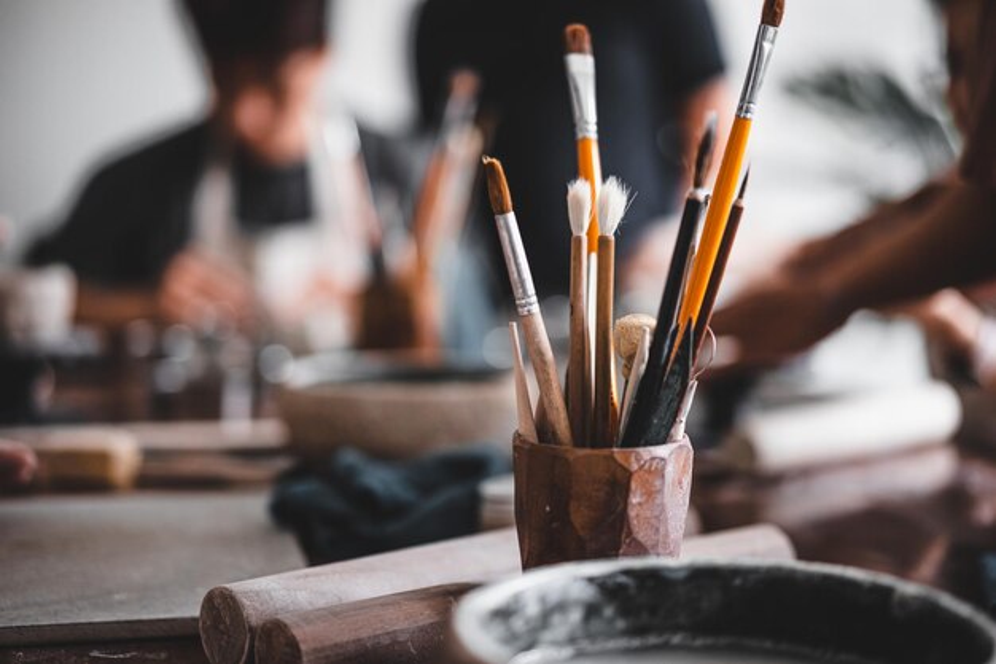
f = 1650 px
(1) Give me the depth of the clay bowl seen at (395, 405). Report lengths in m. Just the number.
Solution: 1.235
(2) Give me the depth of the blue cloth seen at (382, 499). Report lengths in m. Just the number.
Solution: 1.029
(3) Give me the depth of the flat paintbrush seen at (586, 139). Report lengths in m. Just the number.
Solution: 0.757
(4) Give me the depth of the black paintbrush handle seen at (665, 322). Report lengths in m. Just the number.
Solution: 0.705
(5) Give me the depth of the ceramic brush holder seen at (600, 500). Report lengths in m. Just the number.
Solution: 0.714
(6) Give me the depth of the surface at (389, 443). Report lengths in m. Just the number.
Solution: 1.240
